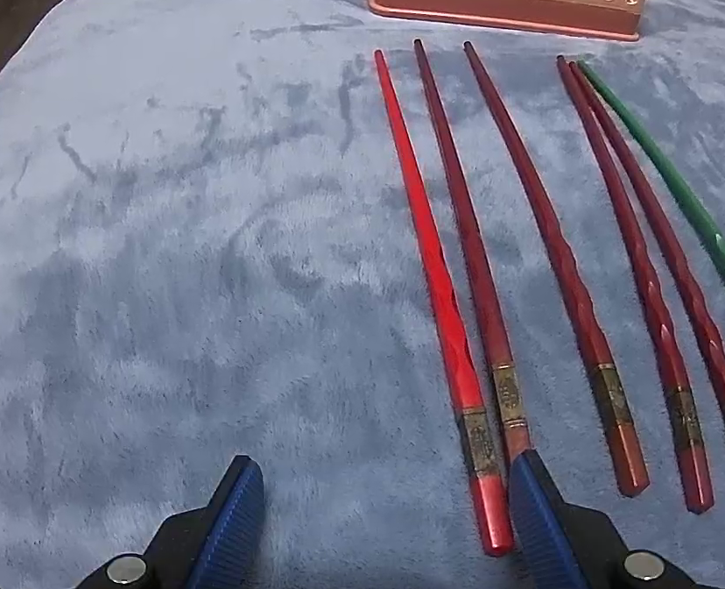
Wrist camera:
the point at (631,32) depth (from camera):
30 centimeters
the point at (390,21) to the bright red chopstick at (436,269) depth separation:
12 centimeters
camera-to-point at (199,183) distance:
20 centimeters
